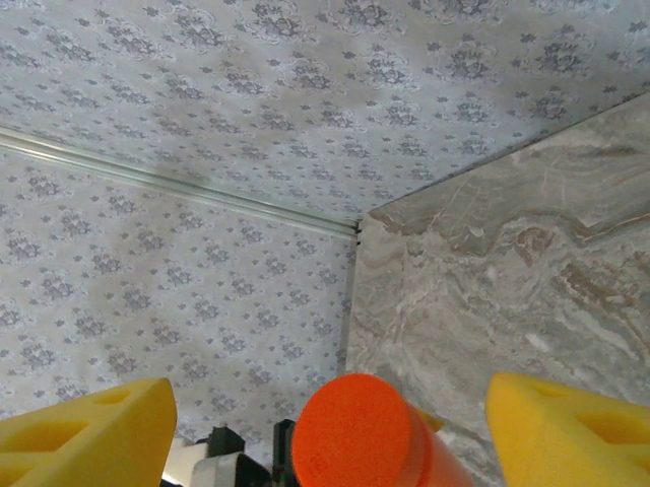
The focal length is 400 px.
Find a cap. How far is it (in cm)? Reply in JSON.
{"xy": [350, 427], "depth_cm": 15.2}
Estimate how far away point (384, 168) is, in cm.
66.9
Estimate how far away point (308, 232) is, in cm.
92.6
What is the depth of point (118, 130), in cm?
64.2
